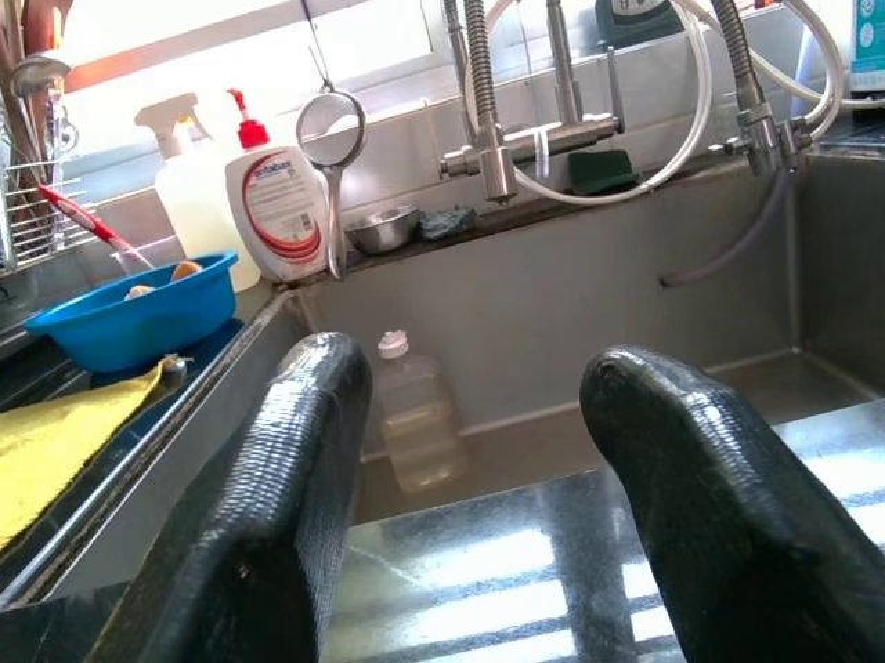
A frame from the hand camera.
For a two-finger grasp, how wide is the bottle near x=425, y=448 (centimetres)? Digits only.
7.3
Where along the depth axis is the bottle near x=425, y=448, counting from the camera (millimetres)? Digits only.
568
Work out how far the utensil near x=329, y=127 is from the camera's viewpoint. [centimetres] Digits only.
58.3
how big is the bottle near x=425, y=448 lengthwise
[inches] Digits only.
6.5
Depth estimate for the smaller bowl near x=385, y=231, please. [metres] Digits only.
0.569
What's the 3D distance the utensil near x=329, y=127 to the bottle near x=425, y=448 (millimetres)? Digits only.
347
